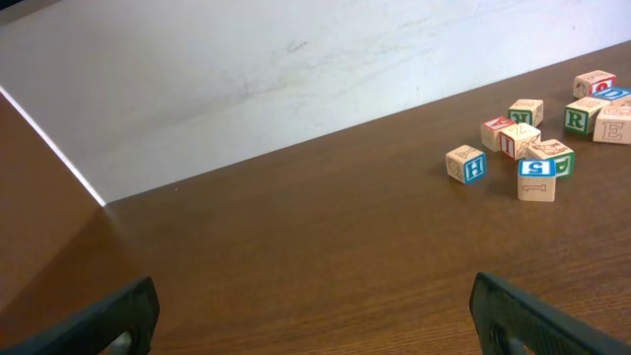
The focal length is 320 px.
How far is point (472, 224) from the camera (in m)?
0.319
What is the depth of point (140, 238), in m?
0.524
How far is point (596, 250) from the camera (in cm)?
25.4
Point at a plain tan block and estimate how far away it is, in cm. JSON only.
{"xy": [612, 131], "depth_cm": 33.9}
